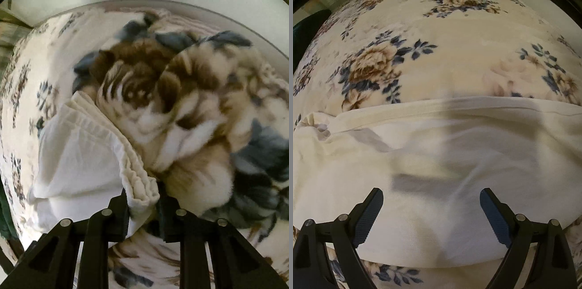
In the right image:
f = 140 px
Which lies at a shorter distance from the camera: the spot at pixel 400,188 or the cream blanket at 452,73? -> The spot at pixel 400,188.
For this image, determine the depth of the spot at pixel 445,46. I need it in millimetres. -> 186 millimetres.
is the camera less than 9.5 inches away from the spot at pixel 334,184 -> Yes.
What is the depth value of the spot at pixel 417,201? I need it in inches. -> 5.4 inches.
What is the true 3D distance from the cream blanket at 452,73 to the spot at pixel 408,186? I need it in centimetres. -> 15.9 centimetres.
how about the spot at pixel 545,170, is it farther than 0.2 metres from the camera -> No.
